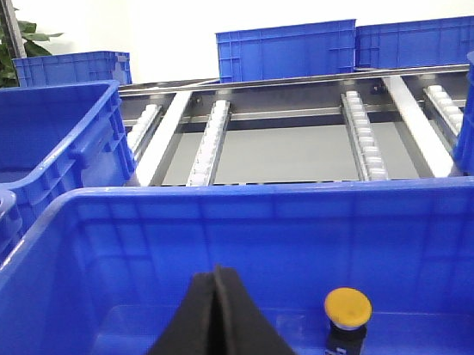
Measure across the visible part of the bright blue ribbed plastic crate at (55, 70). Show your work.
Real size ≈ 48.3 cm
Opposite edges: (17, 70), (129, 67)
Size in the image = √((129 - 17)² + (70 - 67)²) = 112 px
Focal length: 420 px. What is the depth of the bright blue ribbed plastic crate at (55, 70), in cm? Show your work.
Depth = focal length × real size / size in the image = 420 × 48.3 / 112 = 181.1 cm
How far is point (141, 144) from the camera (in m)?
0.903
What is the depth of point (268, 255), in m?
0.427
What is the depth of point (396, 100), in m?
0.870
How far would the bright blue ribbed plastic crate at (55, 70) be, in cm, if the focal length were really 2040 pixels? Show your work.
Depth = focal length × real size / size in the image = 2040 × 48.3 / 112 = 879.8 cm
